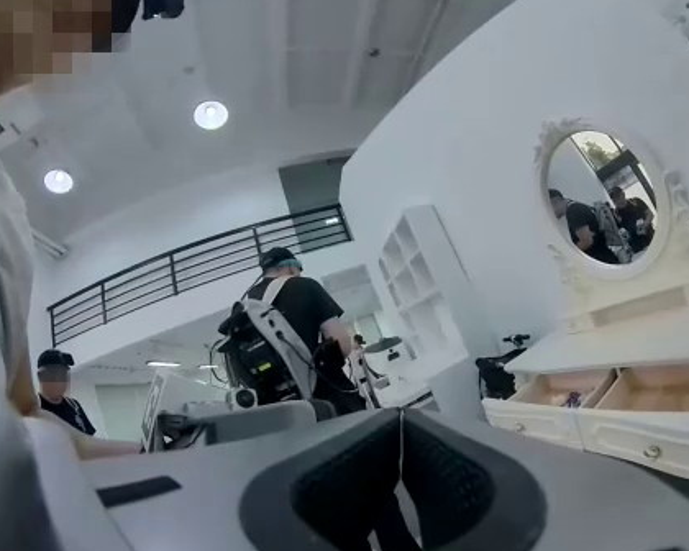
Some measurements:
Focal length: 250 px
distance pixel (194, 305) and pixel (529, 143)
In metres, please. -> 4.610 metres
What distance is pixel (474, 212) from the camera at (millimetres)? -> 1359 millimetres
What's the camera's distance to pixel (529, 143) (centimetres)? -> 85.9 centimetres
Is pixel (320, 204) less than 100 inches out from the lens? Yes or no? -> no
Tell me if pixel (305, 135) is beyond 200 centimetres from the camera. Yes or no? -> yes
